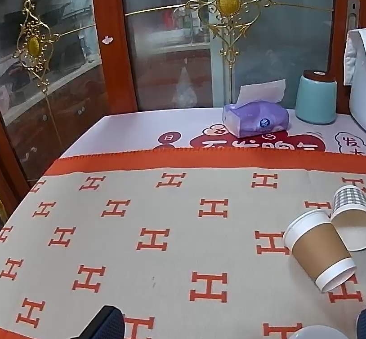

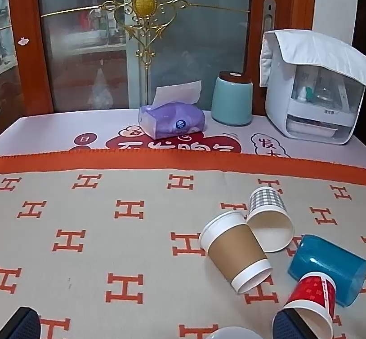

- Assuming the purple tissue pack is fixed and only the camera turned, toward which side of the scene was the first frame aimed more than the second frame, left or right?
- Left.
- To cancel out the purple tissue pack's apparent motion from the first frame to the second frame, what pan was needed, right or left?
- Left.
